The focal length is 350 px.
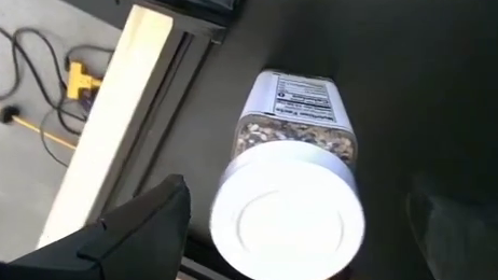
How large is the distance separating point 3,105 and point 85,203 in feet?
4.05

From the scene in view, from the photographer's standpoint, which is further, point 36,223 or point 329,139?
point 36,223

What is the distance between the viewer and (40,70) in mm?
1149

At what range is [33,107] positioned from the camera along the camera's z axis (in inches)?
47.35

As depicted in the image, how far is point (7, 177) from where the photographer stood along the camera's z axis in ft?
4.31

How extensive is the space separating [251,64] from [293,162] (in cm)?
10.4

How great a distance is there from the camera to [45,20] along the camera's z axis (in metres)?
1.09

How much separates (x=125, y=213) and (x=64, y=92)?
1243 mm

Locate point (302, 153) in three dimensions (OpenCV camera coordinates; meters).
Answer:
(0.014, 0.004, 0.092)

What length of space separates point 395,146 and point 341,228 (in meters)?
0.11

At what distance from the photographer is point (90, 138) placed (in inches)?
8.43

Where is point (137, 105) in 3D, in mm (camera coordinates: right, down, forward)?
(-59, -19, 189)

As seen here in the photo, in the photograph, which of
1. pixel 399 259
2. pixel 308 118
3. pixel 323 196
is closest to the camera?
pixel 323 196

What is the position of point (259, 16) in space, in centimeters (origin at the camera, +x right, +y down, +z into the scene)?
(0.5, -6.1, 17.2)

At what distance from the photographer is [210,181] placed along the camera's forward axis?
215 mm

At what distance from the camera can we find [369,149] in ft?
0.63

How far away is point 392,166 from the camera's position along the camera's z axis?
19.4 cm

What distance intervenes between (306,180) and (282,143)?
1.4 cm

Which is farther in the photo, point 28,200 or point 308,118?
point 28,200

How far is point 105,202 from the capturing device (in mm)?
222

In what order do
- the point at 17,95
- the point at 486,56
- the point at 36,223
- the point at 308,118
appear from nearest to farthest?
1. the point at 308,118
2. the point at 486,56
3. the point at 17,95
4. the point at 36,223

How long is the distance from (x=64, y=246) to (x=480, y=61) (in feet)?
0.62
